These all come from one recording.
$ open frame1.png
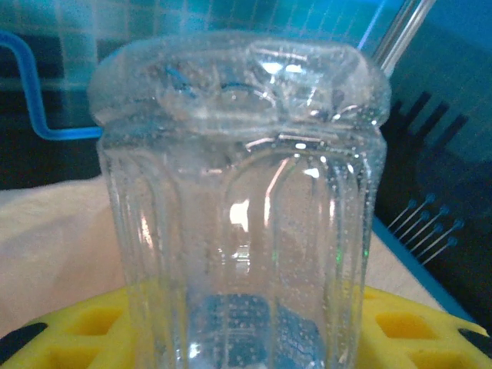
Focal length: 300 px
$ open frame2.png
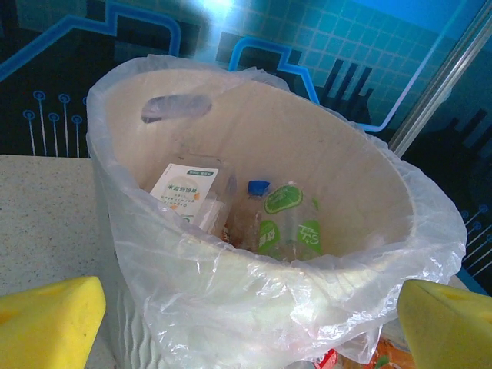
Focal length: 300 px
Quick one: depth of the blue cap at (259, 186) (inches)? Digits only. 15.4
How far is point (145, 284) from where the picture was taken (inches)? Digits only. 6.3
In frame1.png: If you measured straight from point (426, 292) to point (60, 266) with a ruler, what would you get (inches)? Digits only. 26.6
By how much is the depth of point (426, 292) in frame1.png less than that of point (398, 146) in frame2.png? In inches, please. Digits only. 8.8
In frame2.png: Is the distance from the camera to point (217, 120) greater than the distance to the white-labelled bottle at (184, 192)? Yes.
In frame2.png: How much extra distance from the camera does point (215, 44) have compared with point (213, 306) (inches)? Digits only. 15.3
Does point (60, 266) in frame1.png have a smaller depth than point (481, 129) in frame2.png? Yes.
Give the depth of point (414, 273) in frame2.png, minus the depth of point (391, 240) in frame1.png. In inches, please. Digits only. -22.2
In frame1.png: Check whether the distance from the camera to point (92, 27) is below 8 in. No.
